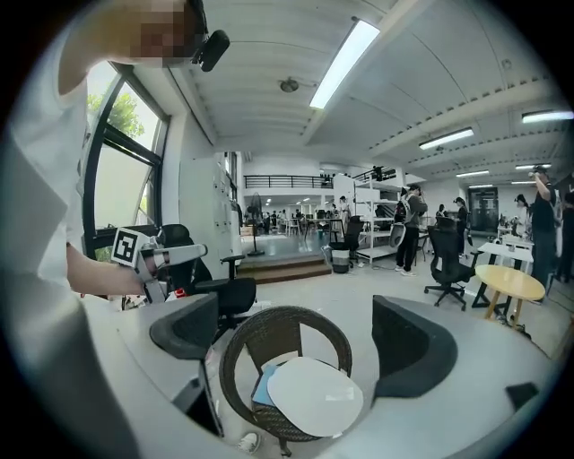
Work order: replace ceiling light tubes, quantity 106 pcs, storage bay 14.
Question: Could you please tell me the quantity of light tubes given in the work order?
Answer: 106 pcs

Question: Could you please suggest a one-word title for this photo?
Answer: Workspace

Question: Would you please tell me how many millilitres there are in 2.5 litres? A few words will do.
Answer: 2,500 millilitres

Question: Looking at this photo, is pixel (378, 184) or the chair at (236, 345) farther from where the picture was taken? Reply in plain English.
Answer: Seen from the camera, of pixel (378, 184) and the chair at (236, 345) the further one is pixel (378, 184).

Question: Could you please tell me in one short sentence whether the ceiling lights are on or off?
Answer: The ceiling lights are on.

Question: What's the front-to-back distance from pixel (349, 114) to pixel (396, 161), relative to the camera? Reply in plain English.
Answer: With pixel (349, 114) set to zero depth, pixel (396, 161) sits at 1.44 meters.

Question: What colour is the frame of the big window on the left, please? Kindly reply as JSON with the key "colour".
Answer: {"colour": "black"}

